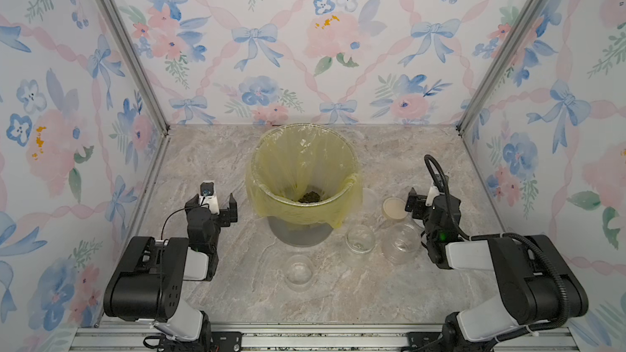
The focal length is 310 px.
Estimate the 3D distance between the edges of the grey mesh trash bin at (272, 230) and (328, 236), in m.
0.173
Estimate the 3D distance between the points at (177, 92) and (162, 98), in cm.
6.2
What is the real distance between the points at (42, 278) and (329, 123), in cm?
99.5
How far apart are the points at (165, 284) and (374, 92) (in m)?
0.951
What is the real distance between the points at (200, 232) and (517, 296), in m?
0.595
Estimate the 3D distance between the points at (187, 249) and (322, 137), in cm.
45.8
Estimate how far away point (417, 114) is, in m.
1.237
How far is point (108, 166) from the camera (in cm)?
91.1
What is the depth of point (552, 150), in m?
0.839
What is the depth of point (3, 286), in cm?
57.8
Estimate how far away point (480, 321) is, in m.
0.591
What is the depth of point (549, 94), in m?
0.850
